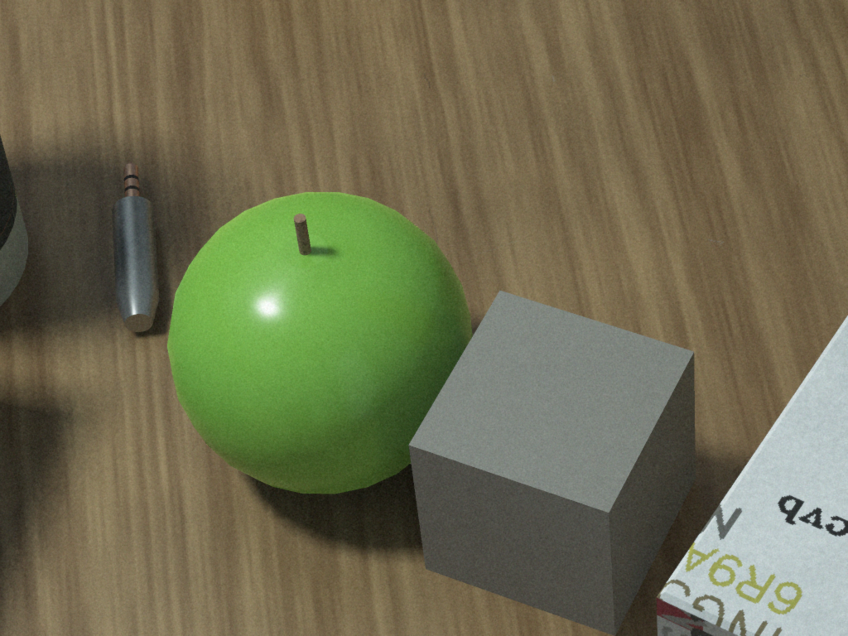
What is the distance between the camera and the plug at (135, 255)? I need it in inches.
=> 26.3 inches.
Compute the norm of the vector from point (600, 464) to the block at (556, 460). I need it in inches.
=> 0.4 inches.
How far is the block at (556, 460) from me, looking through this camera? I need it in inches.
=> 22.8 inches.
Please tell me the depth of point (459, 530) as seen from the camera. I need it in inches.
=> 23.7 inches.
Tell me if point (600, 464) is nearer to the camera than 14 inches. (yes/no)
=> No.
